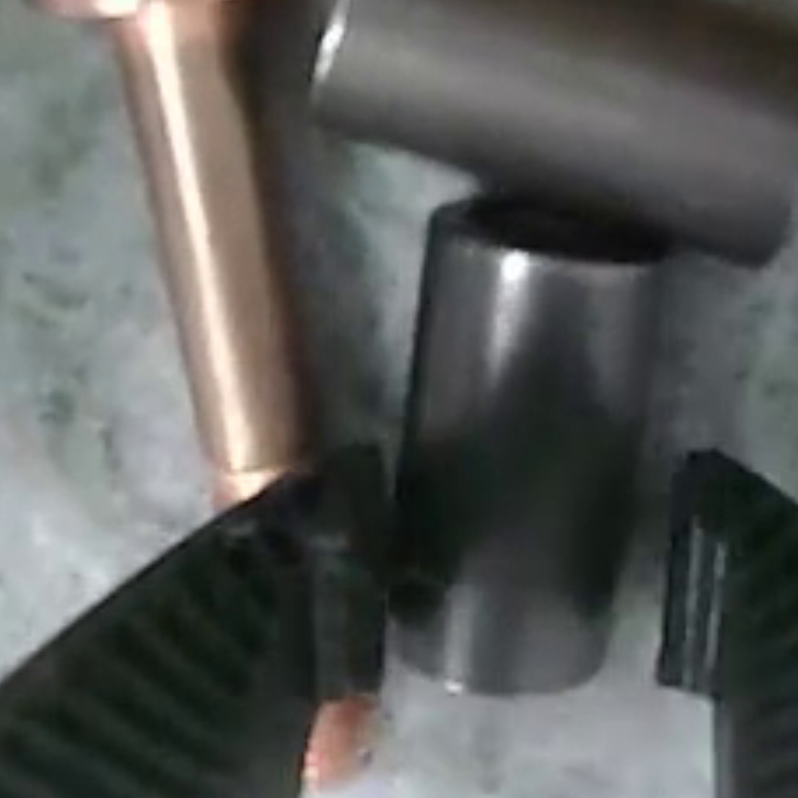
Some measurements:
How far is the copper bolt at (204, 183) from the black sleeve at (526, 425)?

2.8 cm

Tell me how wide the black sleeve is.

1.7 cm

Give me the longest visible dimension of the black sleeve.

3.5 cm

